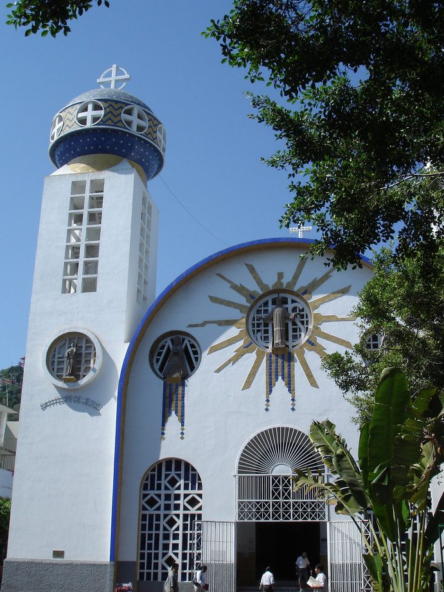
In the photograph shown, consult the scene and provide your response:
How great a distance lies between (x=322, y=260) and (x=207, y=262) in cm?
319

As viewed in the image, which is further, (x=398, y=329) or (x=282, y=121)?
(x=398, y=329)

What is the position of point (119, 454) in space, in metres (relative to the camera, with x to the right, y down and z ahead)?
(-2.62, 4.06, 17.34)

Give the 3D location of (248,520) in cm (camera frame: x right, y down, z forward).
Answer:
(64, 545, 1643)

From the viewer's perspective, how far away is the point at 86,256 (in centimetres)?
2075

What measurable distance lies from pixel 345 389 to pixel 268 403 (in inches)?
150

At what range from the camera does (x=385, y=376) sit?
905cm

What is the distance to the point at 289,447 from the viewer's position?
16.9 metres

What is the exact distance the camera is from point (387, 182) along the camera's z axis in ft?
29.2

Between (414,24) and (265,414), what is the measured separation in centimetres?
1133

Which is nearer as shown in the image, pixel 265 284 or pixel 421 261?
pixel 421 261

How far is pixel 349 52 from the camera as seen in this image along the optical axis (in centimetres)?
765

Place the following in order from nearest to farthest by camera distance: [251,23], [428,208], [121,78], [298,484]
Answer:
[251,23] < [428,208] < [298,484] < [121,78]

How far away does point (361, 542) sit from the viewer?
15.7 m

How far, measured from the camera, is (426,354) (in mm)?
12034

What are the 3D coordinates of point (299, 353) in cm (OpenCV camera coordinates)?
(201, 151, 1775)

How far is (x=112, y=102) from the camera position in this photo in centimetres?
2063

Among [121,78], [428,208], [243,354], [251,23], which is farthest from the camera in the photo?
[121,78]

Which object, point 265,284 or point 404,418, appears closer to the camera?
point 404,418

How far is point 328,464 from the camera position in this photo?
10.8 m

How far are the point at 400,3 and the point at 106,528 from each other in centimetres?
1386

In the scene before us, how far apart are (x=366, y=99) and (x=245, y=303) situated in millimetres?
10396

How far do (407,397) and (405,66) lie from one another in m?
4.18
